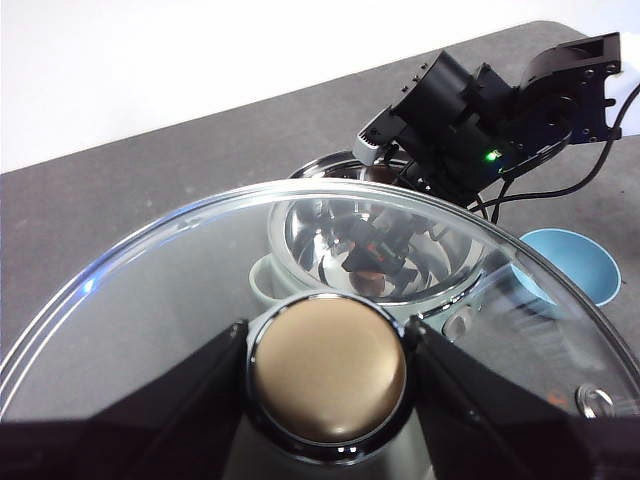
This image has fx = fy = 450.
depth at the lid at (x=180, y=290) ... 19 centimetres.
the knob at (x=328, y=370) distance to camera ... 10 centimetres.
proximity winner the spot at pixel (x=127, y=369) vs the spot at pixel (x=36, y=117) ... The spot at pixel (x=127, y=369).
